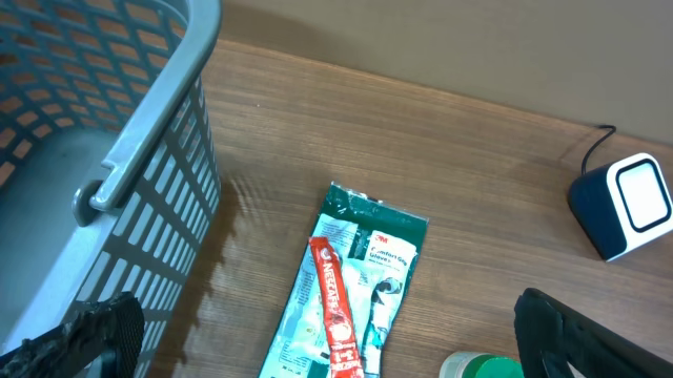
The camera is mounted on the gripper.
Which way the orange pack located at (x=344, y=356) moves to reach the grey basket located at (x=110, y=177), left or right in the image: left.
Pushing the grey basket located at (x=110, y=177) to the orange pack located at (x=344, y=356) moves it, in depth from the camera, farther
The way the orange pack located at (x=344, y=356) must go, vertically in the frame, to land at the grey basket located at (x=110, y=177) is up.
